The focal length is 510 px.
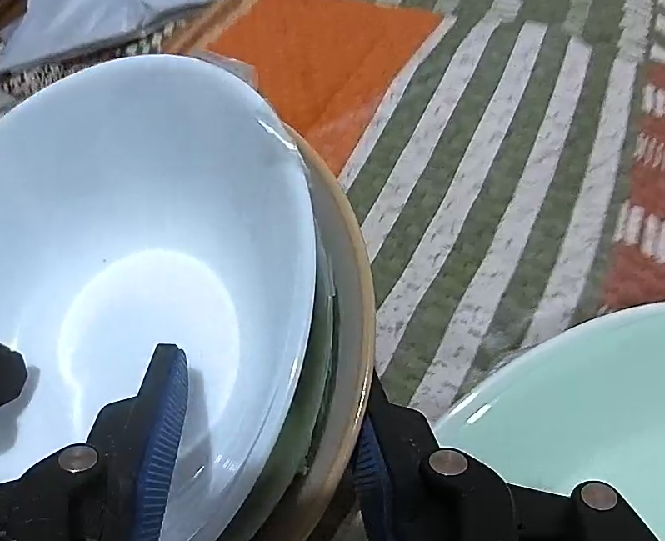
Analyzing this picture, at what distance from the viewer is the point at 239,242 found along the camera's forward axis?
0.133 metres

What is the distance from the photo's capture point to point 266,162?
11.3 cm

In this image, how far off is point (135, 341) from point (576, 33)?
23.3cm

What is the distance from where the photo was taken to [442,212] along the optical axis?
18.3 centimetres

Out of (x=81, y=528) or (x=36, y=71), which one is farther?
(x=36, y=71)

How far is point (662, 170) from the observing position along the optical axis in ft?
0.543

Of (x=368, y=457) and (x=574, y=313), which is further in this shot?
(x=574, y=313)

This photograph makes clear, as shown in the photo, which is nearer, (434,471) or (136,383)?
(434,471)

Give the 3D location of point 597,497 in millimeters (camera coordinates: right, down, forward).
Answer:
(45, 37, 72)

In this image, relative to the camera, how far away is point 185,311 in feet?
0.458

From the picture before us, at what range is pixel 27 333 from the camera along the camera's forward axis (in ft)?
0.483

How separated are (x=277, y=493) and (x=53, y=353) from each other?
99 millimetres

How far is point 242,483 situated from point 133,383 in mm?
70

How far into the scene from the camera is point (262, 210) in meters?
0.121

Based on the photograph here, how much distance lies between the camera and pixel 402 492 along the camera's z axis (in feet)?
0.254

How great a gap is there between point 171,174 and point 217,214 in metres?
0.019

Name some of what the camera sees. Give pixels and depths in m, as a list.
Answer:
- white bowl (105, 228): 0.151 m
- quilt (605, 62): 0.200 m
- mint green bowl (647, 478): 0.116 m
- tan-rimmed plate (351, 270): 0.109 m

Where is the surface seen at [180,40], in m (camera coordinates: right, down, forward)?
(-0.088, -0.138, 0.278)
